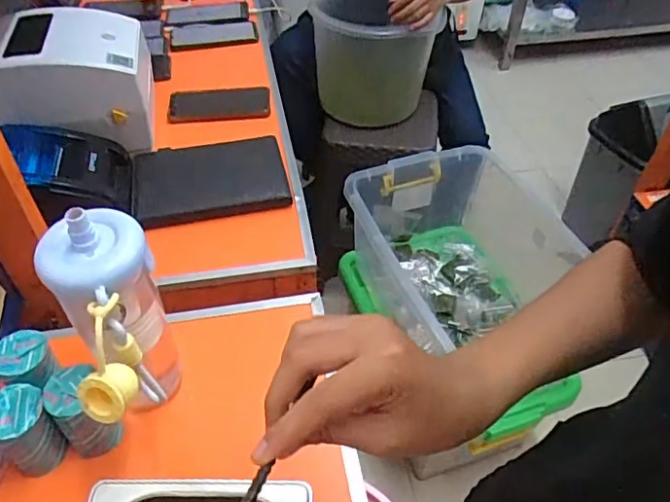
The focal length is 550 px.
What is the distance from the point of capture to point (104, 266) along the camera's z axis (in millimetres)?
396

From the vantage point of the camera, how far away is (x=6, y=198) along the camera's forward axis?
525 mm

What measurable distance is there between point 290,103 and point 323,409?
3.768 feet

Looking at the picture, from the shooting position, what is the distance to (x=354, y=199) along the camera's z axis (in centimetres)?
123.7

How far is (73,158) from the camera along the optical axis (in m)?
0.67

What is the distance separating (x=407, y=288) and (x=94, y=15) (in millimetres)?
851

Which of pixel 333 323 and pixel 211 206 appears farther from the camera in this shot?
pixel 211 206

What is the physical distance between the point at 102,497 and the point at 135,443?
14.0 centimetres

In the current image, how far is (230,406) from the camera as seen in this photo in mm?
567

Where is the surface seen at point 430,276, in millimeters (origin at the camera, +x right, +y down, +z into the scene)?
(216, 59, 1293)

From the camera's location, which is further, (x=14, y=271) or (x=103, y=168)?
(x=103, y=168)

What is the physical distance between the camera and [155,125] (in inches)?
31.82

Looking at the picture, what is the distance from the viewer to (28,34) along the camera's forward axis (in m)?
0.78

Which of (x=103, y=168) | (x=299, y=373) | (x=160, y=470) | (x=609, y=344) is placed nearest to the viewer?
(x=299, y=373)

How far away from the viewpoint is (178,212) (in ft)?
2.34

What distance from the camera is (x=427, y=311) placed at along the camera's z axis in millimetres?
1242

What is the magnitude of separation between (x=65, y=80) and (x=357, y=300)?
0.86 meters

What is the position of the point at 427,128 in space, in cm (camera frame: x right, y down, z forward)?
(24.1, -32.3, 148.7)

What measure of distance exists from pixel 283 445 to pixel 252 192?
512 millimetres

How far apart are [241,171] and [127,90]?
7.71 inches

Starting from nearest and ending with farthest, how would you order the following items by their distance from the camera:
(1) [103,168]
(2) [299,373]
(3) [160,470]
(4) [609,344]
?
(2) [299,373] → (4) [609,344] → (3) [160,470] → (1) [103,168]

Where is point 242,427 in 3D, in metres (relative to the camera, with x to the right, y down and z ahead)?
(-0.095, 0.180, 0.560)

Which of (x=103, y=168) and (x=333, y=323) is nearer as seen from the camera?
(x=333, y=323)
